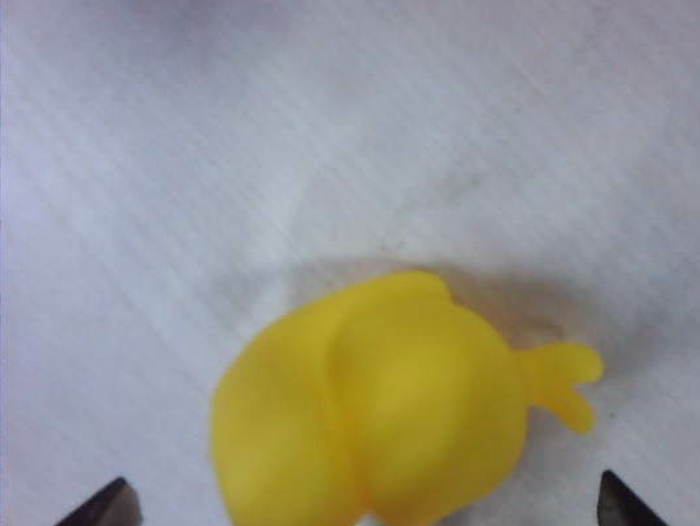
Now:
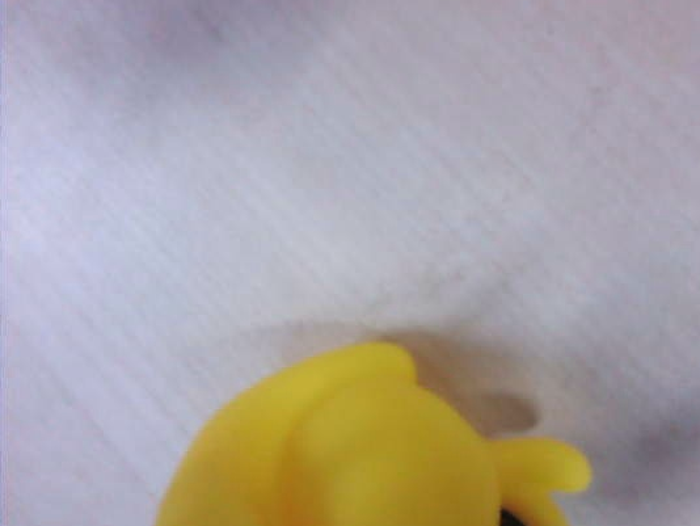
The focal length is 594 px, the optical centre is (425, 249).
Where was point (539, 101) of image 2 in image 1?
[548, 20]
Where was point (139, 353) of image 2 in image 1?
[189, 260]
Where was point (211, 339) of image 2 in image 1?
[254, 245]
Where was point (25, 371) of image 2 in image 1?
[84, 281]
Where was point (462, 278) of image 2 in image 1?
[479, 184]
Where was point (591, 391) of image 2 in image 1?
[594, 284]
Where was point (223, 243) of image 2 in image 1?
[265, 157]
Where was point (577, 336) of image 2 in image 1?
[581, 234]
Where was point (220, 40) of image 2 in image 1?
out of view
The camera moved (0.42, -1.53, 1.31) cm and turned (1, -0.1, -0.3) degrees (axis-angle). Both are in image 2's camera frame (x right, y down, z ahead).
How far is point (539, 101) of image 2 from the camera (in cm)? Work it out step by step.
In image 1: (548, 20)
Lens distortion: small
With the camera's turn undone = (548, 20) rotated by (-1, 0.1, 0.3) degrees = (549, 32)
Disparity in y = 32 - 101 = -69 px
Pixels from centre = 32 - 249 = -217 px
Depth = (focal length * move down - pixels from centre * move ahead) / disparity = (594 * (-1.53) - (-217) * 1.31) / (-69) = (-908.82 - (-284.27)) / (-69) = -624.55 / (-69) = 9.1 cm
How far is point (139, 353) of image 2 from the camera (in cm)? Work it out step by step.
In image 1: (189, 260)
Lens distortion: small
With the camera's turn undone = (189, 260) rotated by (-1, 0.1, 0.3) degrees = (190, 269)
Disparity in y = 269 - 353 = -84 px
Pixels from centre = 269 - 249 = 20 px
Depth = (focal length * move down - pixels from centre * move ahead) / disparity = (594 * (-1.53) - 20 * 1.31) / (-84) = (-908.82 - 26.2) / (-84) = -935.02 / (-84) = 11.1 cm
